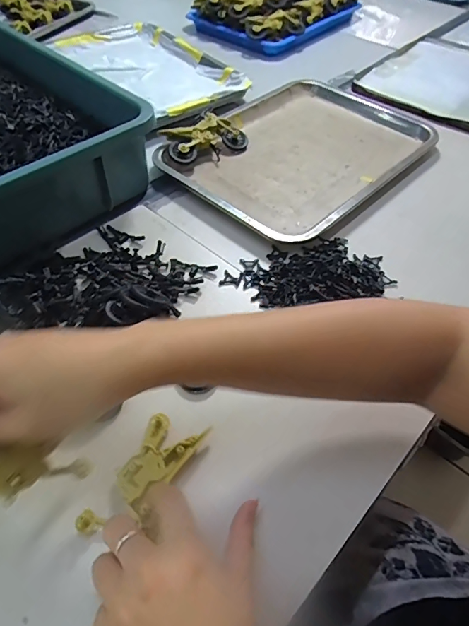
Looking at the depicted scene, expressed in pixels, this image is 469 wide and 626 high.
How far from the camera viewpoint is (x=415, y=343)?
264 mm

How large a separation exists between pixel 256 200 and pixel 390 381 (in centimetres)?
31.9

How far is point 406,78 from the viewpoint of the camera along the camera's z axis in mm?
761

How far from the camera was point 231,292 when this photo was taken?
431 mm

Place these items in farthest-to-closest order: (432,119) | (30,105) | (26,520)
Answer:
(432,119), (30,105), (26,520)

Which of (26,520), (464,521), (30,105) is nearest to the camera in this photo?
(26,520)

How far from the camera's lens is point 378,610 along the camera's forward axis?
41.1 centimetres

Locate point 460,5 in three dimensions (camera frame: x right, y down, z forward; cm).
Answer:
(57.2, -77.9, 104.8)

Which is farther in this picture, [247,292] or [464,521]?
[464,521]

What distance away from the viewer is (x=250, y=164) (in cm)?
56.7

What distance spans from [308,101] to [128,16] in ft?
1.998

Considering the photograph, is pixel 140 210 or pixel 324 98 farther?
pixel 324 98

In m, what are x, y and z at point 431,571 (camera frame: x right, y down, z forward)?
(0.200, 0.263, 0.420)

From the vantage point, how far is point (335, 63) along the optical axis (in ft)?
2.950

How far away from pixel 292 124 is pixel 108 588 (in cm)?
63.1

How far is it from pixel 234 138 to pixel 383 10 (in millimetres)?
970

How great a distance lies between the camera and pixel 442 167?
2.018 feet

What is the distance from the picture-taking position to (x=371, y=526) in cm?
46.5

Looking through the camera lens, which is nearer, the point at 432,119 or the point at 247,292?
the point at 247,292

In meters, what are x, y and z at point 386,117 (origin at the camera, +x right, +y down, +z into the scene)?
(0.242, -0.310, 0.658)

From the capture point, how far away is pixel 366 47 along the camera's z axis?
34.55 inches

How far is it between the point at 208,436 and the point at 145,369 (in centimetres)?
11.6

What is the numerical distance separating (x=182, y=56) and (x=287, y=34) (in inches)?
9.15
